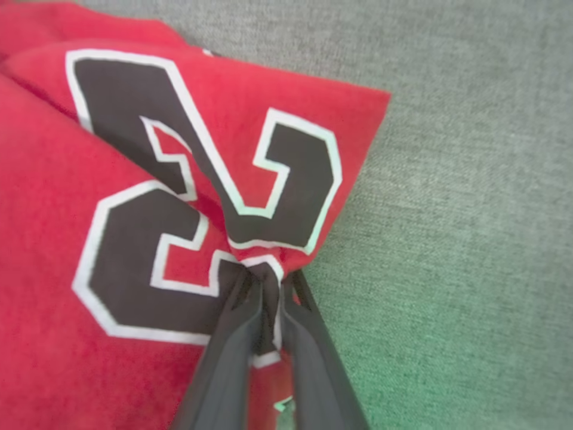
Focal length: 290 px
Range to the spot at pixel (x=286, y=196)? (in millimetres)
Approximately 80 millimetres.
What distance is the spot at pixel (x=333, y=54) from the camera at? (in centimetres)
Its depth is about 9.8 centimetres.
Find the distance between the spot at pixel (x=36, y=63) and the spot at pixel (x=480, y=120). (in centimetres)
13.1 centimetres
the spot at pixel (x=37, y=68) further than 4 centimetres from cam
Yes.
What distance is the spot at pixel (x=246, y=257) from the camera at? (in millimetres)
It's 85 millimetres away.
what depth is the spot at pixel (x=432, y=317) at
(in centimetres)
Estimated at 9.7 centimetres.
